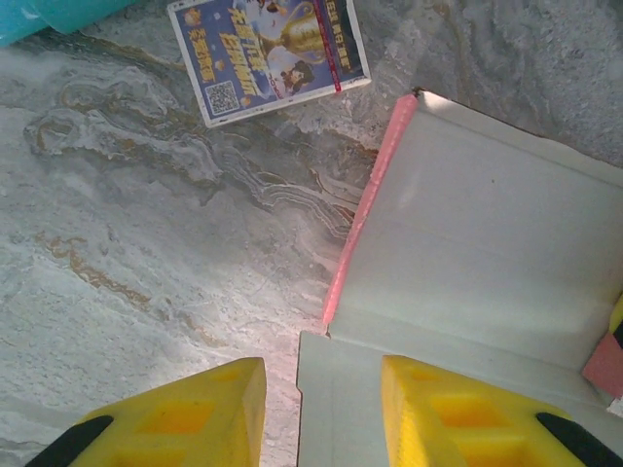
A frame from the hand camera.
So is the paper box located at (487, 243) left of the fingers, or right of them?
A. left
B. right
B
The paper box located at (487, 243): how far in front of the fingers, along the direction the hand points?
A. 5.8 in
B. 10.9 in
A
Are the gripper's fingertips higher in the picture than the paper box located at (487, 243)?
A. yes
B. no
B
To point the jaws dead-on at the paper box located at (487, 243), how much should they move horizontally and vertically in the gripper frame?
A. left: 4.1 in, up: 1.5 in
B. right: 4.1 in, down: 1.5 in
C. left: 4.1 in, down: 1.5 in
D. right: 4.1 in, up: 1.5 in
B
